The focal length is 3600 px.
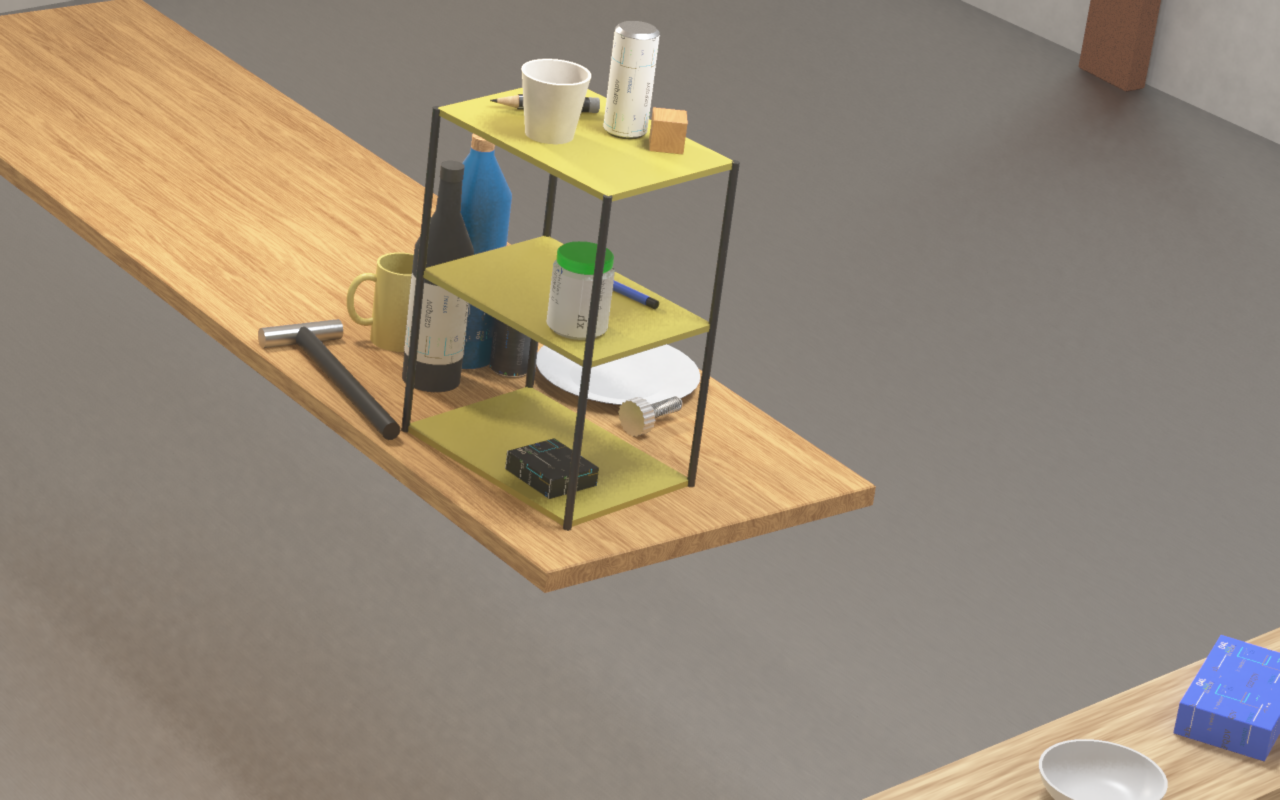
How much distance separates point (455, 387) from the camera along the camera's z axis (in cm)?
464.3

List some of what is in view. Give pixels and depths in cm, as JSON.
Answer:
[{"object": "cup", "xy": [553, 99], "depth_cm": 423.3}, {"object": "block", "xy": [668, 131], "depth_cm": 427.3}]

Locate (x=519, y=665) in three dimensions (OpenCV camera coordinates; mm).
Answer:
(-176, 387, 5246)

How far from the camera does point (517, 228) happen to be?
667.2cm

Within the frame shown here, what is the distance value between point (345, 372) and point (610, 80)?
1.871 ft

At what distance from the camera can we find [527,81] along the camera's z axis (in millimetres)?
4239

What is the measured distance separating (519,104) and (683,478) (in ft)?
1.681

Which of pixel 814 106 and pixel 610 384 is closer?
pixel 610 384

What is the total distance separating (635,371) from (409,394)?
37.9cm

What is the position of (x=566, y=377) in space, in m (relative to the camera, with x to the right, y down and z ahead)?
(-0.096, -0.029, 4.696)

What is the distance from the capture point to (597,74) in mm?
7433

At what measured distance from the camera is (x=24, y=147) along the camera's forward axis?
5184 millimetres

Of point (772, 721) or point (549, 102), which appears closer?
point (549, 102)

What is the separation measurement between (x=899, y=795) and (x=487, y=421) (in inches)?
43.91

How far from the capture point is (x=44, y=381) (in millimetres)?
5886

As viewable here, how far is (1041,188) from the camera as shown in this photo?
7154 millimetres

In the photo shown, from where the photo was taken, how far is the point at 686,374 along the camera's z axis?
15.511 feet

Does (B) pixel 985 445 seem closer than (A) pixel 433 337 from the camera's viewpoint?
No
